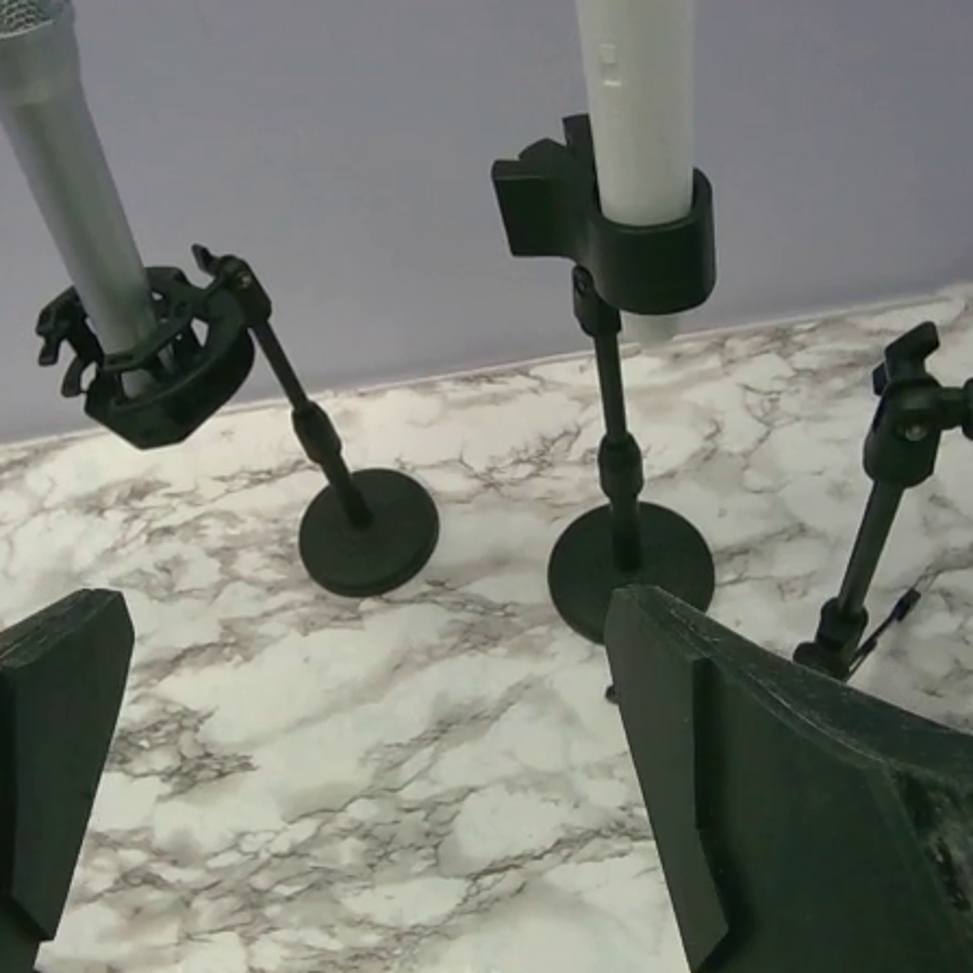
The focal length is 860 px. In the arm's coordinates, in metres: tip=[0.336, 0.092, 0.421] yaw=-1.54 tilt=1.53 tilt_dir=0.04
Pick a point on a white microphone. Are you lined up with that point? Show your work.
White microphone: at (635, 14)
Spot straight below the gripper: (582, 971)
Error right in the image ≈ 0.080 m
Error up in the image ≈ 0.184 m
Image right, in the arm's axes = (cos(yaw), sin(yaw)) = (cos(-1.54), sin(-1.54)) = (0.031, -1.000)
Image up, in the arm's axes = (-sin(yaw), cos(yaw)) = (1.000, 0.031)
Move = error right · image right + error up · image up = 0.080 · (0.031, -1.000) + 0.184 · (1.000, 0.031) = (0.186, -0.074) m
Target = tip + move = (0.336, 0.092) + (0.186, -0.074) = (0.522, 0.018) m
Length of the move = √(0.186² + (-0.074)²) = 0.200 m
Lined up (within 0.02 m)? 0.200 ≥ 0.02, so no
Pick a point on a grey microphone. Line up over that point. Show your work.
Grey microphone: at (7, 20)
Spot straight below the gripper: (582, 971)
Error right in the image ≈ -0.127 m
Error up in the image ≈ 0.242 m
Image right, in the arm's axes = (cos(yaw), sin(yaw)) = (cos(-1.54), sin(-1.54)) = (0.031, -1.000)
Image up, in the arm's axes = (-sin(yaw), cos(yaw)) = (1.000, 0.031)
Move = error right · image right + error up · image up = -0.127 · (0.031, -1.000) + 0.242 · (1.000, 0.031) = (0.238, 0.135) m
Target = tip + move = (0.336, 0.092) + (0.238, 0.135) = (0.574, 0.227) m
Length of the move = √(0.238² + 0.135²) = 0.274 m
Lined up to begin with (within 0.02 m)? 0.274 ≥ 0.02, so no
